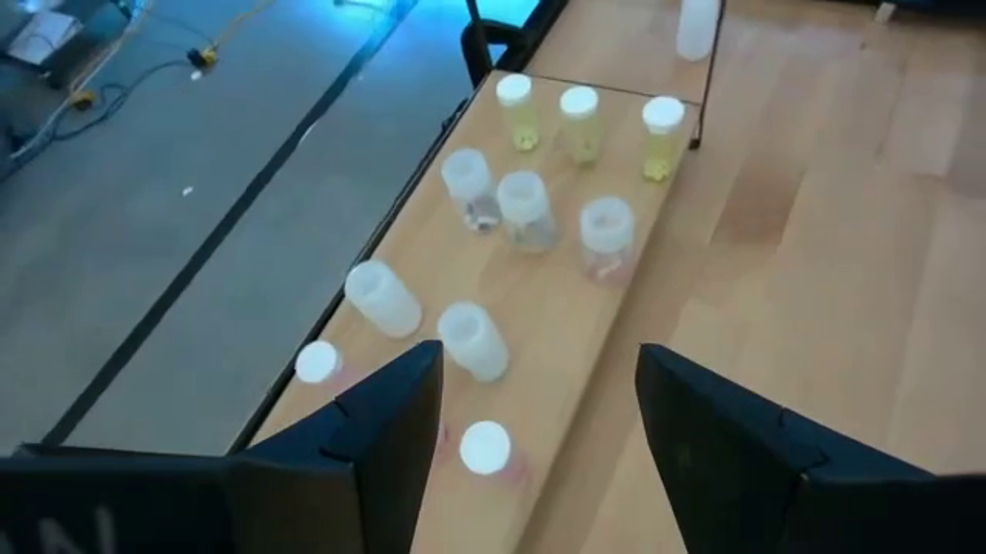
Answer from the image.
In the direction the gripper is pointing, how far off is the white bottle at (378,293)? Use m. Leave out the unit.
0.201
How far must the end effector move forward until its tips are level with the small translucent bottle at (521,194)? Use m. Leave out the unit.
0.230
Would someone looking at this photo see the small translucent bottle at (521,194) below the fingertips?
no
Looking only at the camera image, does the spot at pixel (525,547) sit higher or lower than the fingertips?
lower
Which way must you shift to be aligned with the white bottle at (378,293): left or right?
left
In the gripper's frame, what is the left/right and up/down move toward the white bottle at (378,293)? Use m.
0.087 left and 0.060 down
